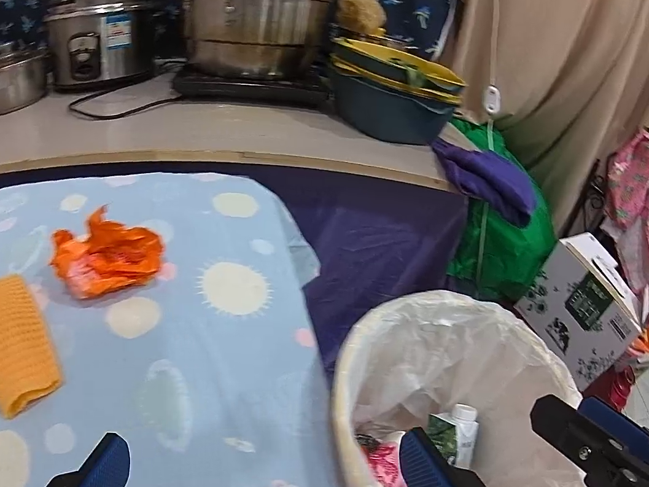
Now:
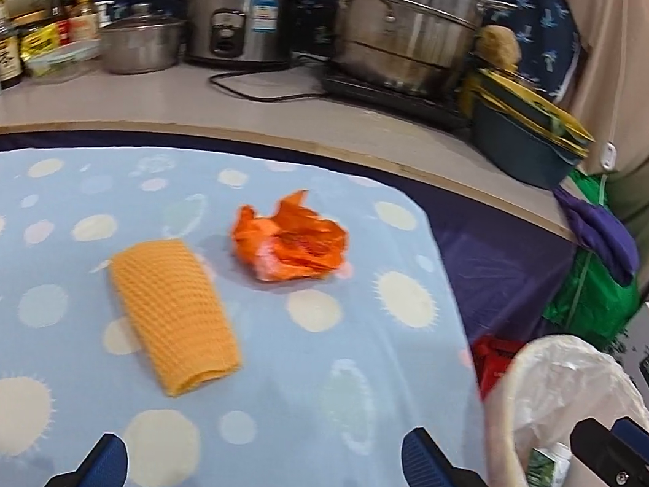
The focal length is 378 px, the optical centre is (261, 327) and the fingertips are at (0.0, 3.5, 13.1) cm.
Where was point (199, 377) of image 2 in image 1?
[23, 398]
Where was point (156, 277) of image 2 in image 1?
out of view
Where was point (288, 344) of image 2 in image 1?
[106, 354]
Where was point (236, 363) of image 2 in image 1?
[56, 380]
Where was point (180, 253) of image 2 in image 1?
[13, 288]
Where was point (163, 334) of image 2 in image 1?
out of view
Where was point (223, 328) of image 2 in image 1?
[44, 351]
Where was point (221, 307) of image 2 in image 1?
[47, 331]
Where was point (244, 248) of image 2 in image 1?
[60, 272]
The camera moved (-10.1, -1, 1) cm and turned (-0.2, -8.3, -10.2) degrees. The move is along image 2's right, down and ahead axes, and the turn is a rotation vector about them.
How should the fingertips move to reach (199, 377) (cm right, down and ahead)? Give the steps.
Match in image 1: (23, 398)
Lens distortion: too large to triangulate
Depth by eye ≈ 24.5 cm
Right of the camera = (x − centre x) × depth ÷ focal length = (199 − 261) × 24.5 ÷ 378 = -4.0 cm
Down from the camera = (y − centre y) × depth ÷ focal length = (377 − 327) × 24.5 ÷ 378 = 3.2 cm
From the fingertips = (right, down, depth) − fingertips = (-4.0, 3.2, 24.5) − (0.0, 3.5, 13.1) = (-4.0, -0.3, 11.4) cm
Is that point where the fingertips would close? no
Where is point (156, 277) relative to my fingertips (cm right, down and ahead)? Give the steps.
Match in image 1: out of view, so can't triangulate
Depth by eye ≈ 27.2 cm
Right of the camera ≈ -7.8 cm
Down from the camera ≈ -3.7 cm
From the fingertips = (right, down, depth) − fingertips = (-7.8, -3.7, 27.2) − (0.0, 3.5, 13.1) = (-7.8, -7.2, 14.1) cm
Is that point where the fingertips would close? no
